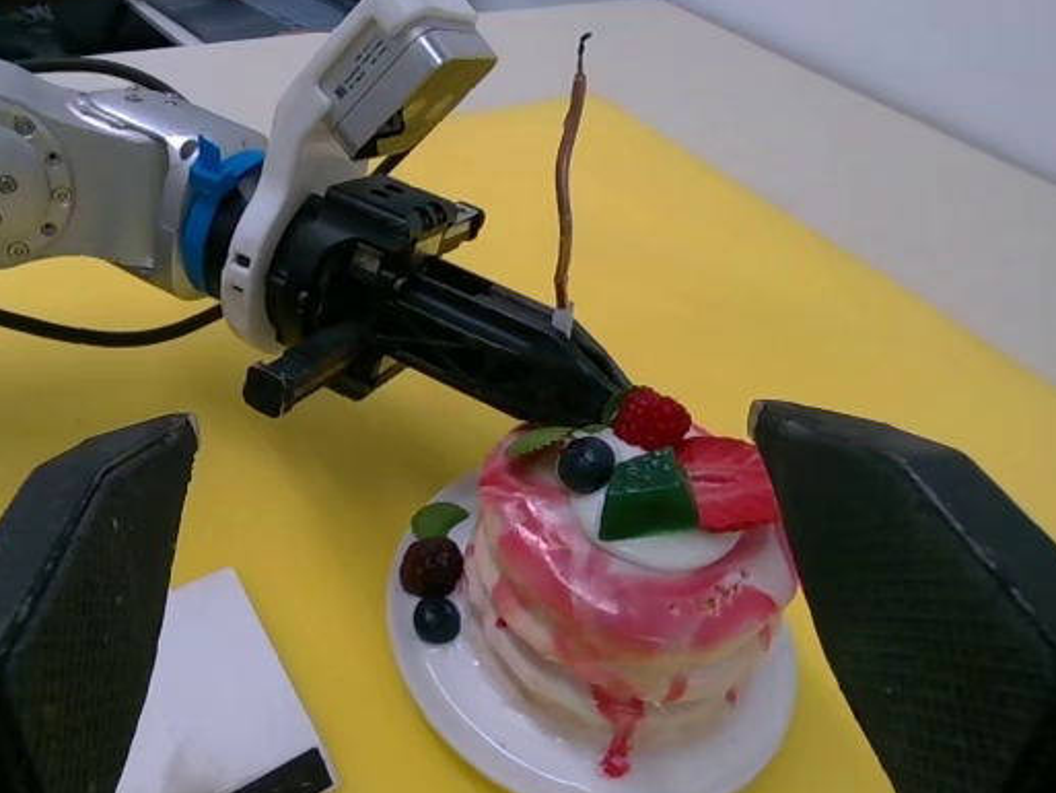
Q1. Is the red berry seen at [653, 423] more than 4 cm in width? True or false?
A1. False

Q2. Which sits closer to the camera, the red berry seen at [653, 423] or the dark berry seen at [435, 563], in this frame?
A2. The red berry

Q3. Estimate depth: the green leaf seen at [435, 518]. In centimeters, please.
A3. 27.0 cm

